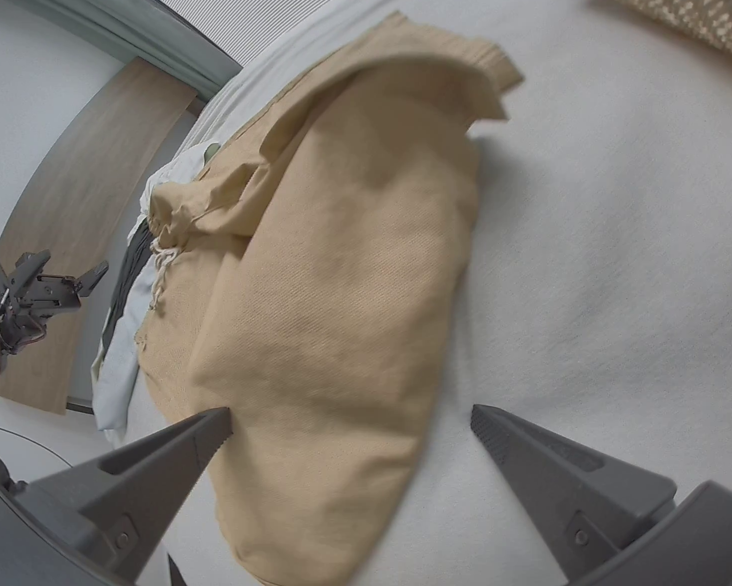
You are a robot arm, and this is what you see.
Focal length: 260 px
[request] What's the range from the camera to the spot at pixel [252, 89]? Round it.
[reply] 44 centimeters
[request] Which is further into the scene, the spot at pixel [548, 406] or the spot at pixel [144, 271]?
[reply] the spot at pixel [144, 271]
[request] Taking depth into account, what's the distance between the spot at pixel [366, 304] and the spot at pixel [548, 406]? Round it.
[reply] 6 centimeters
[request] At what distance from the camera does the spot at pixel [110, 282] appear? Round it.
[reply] 67 centimeters
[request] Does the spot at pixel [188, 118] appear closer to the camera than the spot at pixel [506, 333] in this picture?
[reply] no
